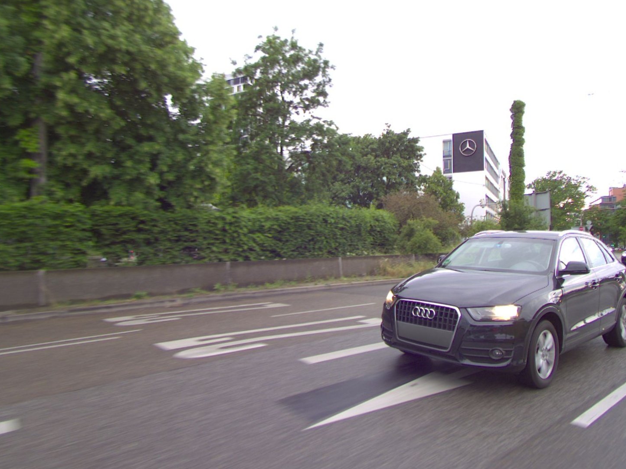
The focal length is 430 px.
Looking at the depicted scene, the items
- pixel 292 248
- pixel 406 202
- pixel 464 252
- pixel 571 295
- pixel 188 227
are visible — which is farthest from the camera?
pixel 406 202

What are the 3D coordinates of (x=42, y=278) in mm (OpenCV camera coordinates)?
(-6327, 1006, 10149)

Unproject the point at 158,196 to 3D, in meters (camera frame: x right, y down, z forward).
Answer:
(-5.32, -1.27, 14.89)

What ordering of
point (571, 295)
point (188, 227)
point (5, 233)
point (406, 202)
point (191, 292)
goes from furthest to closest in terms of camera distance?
point (406, 202)
point (188, 227)
point (191, 292)
point (5, 233)
point (571, 295)

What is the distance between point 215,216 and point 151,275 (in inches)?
117

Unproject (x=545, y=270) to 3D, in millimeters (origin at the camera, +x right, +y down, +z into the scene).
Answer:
(2573, 385, 4753)

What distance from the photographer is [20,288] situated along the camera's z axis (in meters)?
9.85

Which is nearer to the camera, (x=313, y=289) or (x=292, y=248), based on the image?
(x=313, y=289)

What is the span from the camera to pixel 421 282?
494cm

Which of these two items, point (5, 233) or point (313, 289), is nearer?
point (5, 233)

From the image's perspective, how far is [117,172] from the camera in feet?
42.2

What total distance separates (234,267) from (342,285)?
3847 millimetres

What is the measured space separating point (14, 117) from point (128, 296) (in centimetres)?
533

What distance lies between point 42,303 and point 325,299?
6.75 meters

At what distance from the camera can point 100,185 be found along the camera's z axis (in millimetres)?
12751

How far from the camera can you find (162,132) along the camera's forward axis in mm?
13654

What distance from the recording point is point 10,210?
1019 centimetres

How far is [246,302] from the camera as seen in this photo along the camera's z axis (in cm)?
1139

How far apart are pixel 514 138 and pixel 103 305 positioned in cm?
3129

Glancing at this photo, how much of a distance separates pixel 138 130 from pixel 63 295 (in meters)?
5.38

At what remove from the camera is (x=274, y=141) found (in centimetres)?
1884

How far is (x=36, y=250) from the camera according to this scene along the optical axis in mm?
10649
